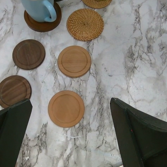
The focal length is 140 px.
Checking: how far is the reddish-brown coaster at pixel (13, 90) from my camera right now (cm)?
35.2 cm
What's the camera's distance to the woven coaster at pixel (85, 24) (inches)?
15.7 in
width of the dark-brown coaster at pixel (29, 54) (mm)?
90 mm
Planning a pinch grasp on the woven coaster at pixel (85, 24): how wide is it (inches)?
4.2 in
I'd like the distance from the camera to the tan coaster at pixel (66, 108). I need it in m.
0.341 m
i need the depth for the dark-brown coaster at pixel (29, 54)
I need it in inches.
14.8 in
